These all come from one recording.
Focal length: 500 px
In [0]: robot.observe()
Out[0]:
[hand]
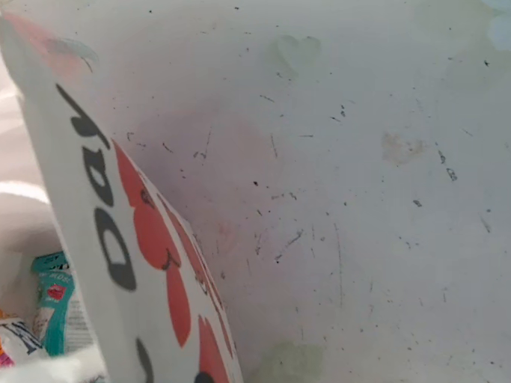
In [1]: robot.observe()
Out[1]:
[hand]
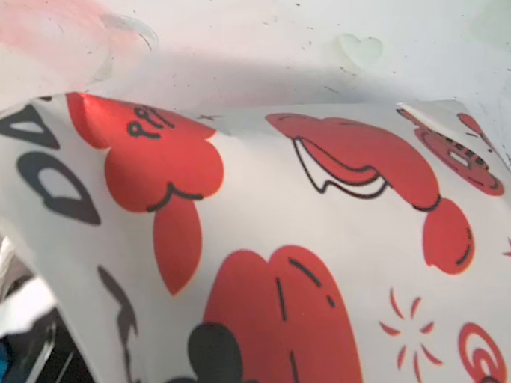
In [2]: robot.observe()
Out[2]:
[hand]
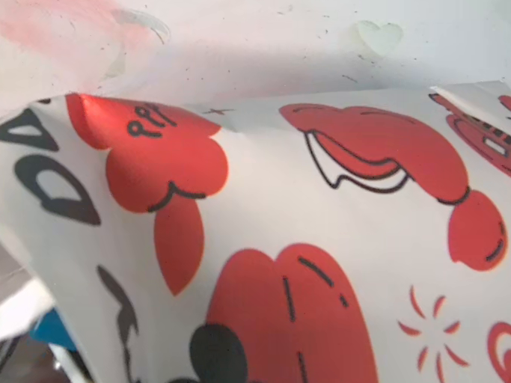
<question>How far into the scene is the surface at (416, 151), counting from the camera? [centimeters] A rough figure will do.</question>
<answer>18</answer>
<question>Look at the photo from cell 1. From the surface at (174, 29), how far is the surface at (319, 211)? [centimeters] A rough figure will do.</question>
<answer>28</answer>
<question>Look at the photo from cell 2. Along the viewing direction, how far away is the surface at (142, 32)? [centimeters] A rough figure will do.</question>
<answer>38</answer>
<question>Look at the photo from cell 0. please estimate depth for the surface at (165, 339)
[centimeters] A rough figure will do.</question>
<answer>10</answer>
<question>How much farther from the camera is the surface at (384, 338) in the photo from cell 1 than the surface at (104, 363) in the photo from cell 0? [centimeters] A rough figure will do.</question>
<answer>7</answer>
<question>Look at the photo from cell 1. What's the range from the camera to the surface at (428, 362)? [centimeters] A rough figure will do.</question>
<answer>15</answer>
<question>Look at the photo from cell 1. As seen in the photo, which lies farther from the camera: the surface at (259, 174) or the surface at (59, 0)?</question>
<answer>surface at (59, 0)</answer>
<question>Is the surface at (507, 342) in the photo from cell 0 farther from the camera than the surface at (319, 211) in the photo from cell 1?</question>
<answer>yes</answer>
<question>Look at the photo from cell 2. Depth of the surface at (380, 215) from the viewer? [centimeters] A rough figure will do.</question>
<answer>16</answer>
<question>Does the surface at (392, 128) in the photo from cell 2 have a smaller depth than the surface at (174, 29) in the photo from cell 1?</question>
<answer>yes</answer>
